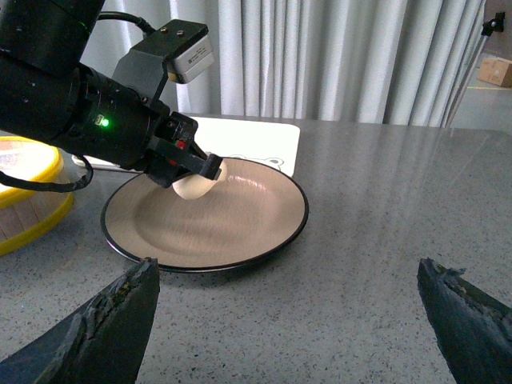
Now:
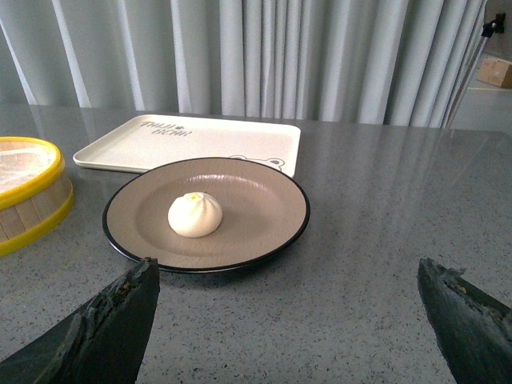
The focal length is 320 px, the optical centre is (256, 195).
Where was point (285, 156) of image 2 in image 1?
[284, 155]
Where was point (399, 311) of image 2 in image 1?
[398, 310]
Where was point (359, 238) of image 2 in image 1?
[358, 237]
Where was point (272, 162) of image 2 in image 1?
[271, 161]
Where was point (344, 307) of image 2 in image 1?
[343, 306]
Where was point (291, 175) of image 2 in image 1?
[290, 174]
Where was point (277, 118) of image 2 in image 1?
[276, 117]
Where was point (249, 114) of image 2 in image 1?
[248, 114]
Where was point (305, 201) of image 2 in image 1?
[303, 200]
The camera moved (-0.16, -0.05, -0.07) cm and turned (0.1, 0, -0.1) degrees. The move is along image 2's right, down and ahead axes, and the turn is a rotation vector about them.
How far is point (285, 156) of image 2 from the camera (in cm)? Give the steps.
Match in image 1: (284, 155)
Lens distortion: small
Corrected for the turn = (284, 155) rotated by (-0.1, 0, 0.1) degrees = (284, 156)
Disparity in x = 284 - 285 = -1 px, too small to triangulate
Depth by eye ≈ 57.6 cm
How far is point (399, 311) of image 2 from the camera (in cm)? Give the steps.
Match in image 1: (398, 310)
Lens distortion: small
Corrected for the turn = (398, 310) rotated by (-0.1, 0, 0.1) degrees = (398, 311)
Disparity in x = 398 - 399 = -1 px, too small to triangulate
Depth by eye ≈ 28.5 cm
